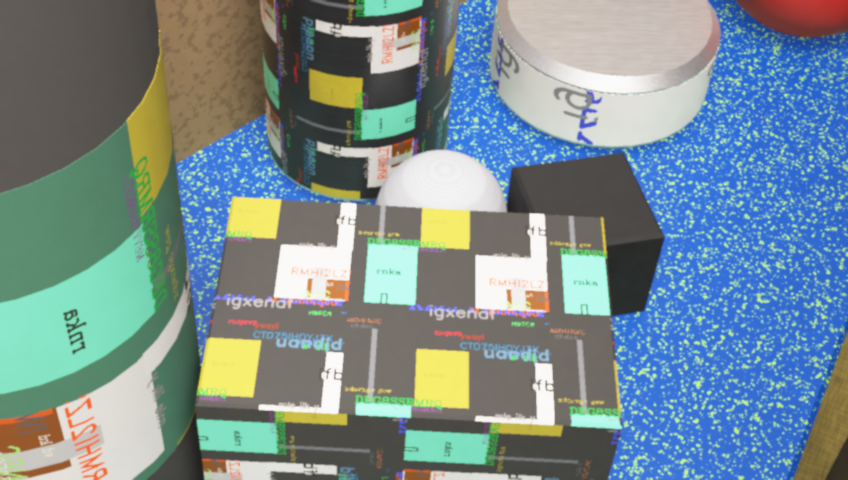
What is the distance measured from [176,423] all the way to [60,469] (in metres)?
0.036

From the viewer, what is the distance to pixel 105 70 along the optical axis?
9.58 inches

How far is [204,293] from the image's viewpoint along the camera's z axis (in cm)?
42.9

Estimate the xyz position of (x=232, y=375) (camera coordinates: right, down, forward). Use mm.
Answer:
(-49, 35, 331)

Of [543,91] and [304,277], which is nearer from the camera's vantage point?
[304,277]

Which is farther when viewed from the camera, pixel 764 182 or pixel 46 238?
pixel 764 182

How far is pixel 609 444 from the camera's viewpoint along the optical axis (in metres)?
0.333

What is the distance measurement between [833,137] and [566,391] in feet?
0.716

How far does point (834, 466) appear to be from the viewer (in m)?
1.296

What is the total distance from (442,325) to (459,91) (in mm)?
178

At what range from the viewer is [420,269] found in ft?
1.178

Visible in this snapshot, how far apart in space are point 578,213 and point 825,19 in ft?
0.544

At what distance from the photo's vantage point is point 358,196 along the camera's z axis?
17.88 inches

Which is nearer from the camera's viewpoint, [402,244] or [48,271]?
[48,271]

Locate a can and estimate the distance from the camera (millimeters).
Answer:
[604, 66], 464 millimeters

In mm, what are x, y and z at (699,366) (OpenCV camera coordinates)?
(89, 41, 419)

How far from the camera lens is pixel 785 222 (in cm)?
46.5

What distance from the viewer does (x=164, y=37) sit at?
16.86 inches
